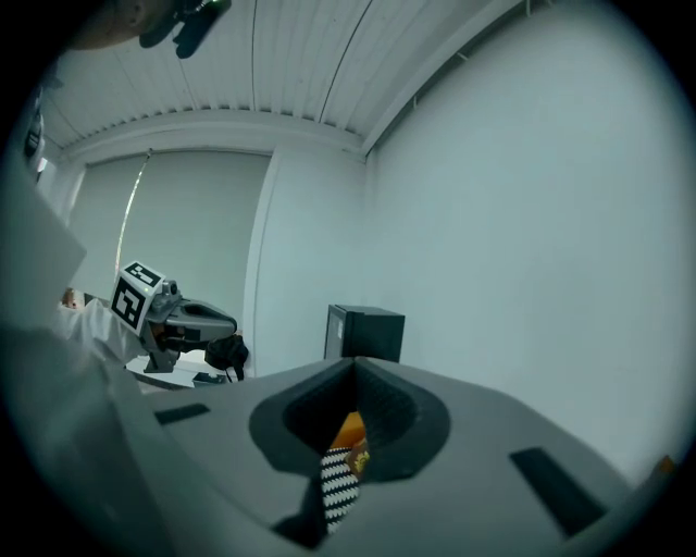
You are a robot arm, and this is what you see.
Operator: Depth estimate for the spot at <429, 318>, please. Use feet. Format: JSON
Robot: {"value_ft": 2.6}
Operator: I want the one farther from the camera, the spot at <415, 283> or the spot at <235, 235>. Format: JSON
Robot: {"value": "spot at <235, 235>"}
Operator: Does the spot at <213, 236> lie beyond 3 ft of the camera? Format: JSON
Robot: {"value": true}
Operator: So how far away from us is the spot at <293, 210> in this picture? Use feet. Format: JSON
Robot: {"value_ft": 4.4}
